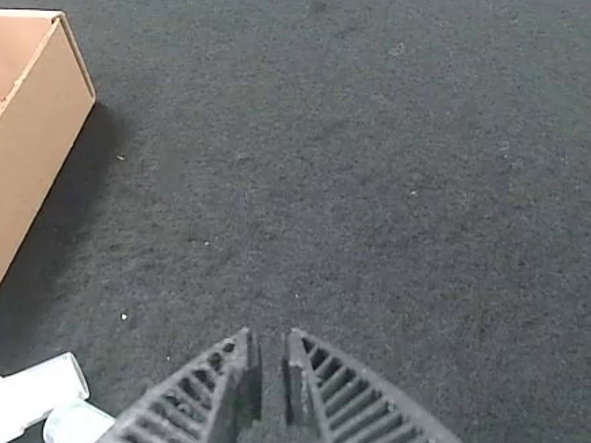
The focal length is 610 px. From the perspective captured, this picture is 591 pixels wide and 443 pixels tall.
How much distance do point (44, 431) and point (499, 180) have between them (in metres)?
0.201

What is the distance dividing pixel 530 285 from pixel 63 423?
0.570 feet

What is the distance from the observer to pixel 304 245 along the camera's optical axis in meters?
0.250

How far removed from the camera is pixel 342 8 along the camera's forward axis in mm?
348

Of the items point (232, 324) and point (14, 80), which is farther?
point (14, 80)

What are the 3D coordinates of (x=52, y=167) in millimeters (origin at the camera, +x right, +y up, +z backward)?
(-112, 25, -285)

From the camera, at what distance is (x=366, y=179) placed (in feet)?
0.884

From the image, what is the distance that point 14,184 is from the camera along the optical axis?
26.0 centimetres

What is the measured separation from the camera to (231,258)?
250mm

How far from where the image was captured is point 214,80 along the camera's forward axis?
0.321 metres

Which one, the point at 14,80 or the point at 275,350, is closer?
the point at 275,350

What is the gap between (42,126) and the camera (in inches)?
10.96

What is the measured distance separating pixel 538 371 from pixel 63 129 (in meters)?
0.231

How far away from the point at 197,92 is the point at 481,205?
153 millimetres

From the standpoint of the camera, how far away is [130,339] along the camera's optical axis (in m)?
0.231

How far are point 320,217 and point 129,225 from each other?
0.271ft

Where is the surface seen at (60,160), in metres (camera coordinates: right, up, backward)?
(-0.110, 0.028, -0.292)

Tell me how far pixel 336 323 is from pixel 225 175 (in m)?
0.091

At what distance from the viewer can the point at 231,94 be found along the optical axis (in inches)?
12.31

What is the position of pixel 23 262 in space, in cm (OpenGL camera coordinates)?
(-11.4, -1.7, -25.9)
